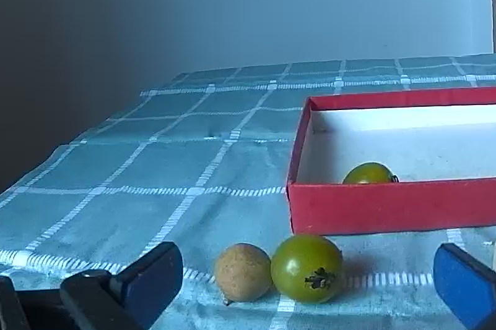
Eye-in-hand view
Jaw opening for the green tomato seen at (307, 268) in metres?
0.033 meters.
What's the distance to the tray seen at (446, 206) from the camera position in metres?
0.256 meters.
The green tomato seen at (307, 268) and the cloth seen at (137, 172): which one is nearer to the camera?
The green tomato.
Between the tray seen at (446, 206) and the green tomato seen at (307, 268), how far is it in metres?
0.099 meters.
